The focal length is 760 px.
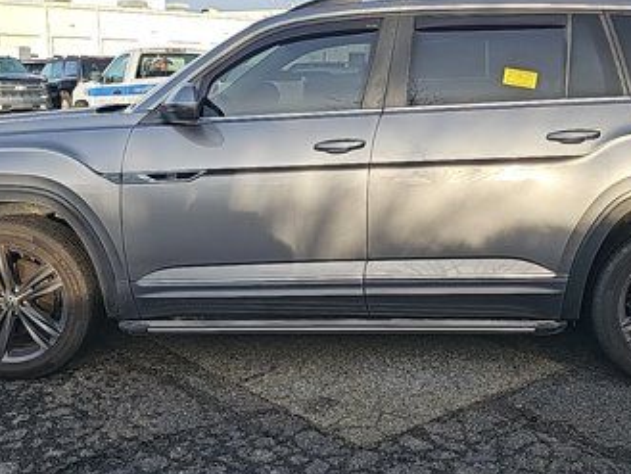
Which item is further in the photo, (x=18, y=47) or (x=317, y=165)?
(x=18, y=47)

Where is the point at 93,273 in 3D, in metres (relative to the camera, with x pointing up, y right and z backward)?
(-0.19, -1.15, -4.02)

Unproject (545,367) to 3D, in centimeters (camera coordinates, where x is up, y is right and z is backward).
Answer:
(-69, 122, -401)

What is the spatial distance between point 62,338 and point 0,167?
91cm

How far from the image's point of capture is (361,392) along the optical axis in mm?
3772

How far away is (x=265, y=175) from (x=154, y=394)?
120cm

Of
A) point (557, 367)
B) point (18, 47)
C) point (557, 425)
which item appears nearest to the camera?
point (557, 425)

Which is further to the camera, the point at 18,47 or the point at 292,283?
the point at 18,47

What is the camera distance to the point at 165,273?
152 inches

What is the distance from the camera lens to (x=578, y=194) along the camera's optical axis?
3.58 meters

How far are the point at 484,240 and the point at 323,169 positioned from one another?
2.80 ft

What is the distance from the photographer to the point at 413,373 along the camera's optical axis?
13.0 feet

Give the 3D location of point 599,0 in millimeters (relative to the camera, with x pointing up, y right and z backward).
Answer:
(1214, 1461, -3814)

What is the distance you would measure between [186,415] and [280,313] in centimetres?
66

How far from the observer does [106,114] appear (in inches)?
160

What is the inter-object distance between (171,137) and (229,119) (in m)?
0.30

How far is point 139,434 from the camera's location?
3.41 m

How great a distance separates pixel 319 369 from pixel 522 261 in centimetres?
120

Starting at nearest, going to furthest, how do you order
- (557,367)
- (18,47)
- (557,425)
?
1. (557,425)
2. (557,367)
3. (18,47)

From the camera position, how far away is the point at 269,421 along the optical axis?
11.5 ft

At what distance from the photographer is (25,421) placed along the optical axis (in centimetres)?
358

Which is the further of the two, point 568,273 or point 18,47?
point 18,47

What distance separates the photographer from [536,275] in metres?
3.69
